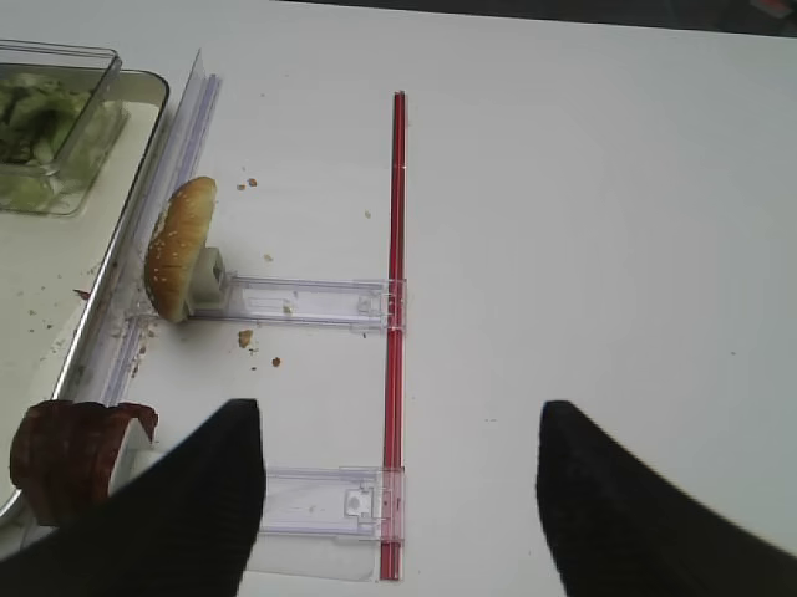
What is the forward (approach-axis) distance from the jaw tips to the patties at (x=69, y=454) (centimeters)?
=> 12.9
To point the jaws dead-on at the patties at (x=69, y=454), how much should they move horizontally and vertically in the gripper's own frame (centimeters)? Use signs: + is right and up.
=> -14.8, -10.0
